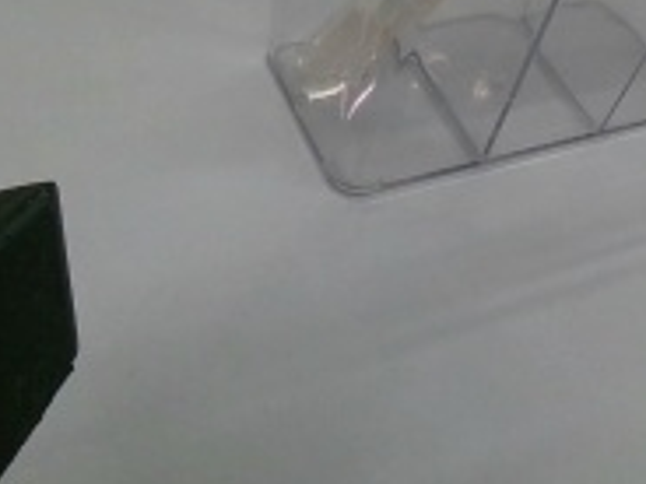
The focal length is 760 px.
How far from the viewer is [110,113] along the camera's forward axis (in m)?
0.20

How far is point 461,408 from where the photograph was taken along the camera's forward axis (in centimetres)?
16.6

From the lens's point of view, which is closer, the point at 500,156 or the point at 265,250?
the point at 265,250

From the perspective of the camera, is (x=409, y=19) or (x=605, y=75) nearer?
(x=409, y=19)

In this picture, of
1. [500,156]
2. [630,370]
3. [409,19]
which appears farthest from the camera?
[500,156]

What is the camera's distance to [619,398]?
0.563ft

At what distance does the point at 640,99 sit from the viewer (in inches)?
8.27

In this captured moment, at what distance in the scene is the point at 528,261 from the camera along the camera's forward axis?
0.625ft

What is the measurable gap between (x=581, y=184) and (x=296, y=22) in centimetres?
9.0

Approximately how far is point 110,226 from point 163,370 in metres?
0.04

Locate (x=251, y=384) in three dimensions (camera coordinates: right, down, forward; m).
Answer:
(-0.015, 0.030, 0.163)

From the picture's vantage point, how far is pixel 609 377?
0.17 m

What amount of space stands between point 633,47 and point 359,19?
8.0cm

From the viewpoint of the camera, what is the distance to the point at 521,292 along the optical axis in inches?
7.26

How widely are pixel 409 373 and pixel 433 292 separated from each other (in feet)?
0.07

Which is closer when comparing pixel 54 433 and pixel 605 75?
pixel 54 433

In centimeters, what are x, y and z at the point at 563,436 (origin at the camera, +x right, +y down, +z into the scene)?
(5.3, 4.3, 16.5)

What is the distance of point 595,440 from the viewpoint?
165 mm

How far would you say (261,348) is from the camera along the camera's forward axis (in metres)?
0.17

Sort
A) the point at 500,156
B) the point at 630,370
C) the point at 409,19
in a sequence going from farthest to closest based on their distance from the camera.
the point at 500,156 → the point at 630,370 → the point at 409,19

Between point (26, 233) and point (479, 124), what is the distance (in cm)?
13.1

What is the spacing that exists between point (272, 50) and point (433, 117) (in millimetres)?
58

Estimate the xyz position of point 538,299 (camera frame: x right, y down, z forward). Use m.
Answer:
(0.053, 0.014, 0.184)
